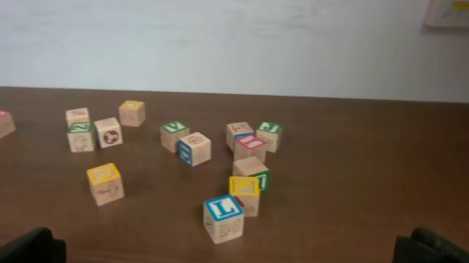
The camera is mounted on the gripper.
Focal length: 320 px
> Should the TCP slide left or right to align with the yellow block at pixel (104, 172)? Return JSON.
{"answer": "left"}
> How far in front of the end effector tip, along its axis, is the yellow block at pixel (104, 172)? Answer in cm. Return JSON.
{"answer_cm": 22.7}
